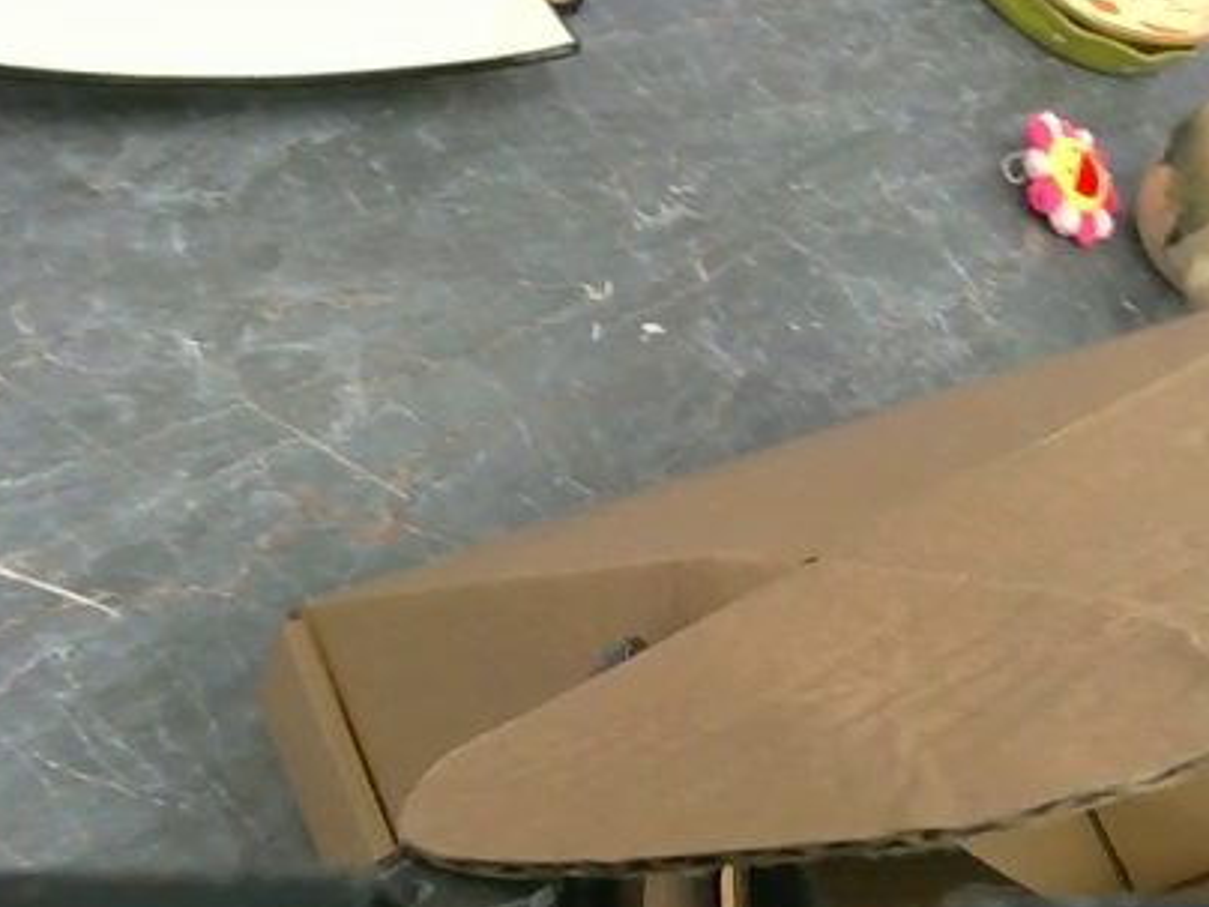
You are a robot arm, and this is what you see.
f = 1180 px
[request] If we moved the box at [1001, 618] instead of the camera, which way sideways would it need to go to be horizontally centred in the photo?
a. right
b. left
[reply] b.
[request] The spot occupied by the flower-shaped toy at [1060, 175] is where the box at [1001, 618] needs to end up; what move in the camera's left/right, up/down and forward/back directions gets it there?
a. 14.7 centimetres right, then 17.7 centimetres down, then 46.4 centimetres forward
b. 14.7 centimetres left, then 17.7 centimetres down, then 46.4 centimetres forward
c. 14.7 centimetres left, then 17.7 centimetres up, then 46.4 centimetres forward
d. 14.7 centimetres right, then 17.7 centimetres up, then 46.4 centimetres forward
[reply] d.
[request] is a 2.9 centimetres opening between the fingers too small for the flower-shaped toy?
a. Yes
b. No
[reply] a.
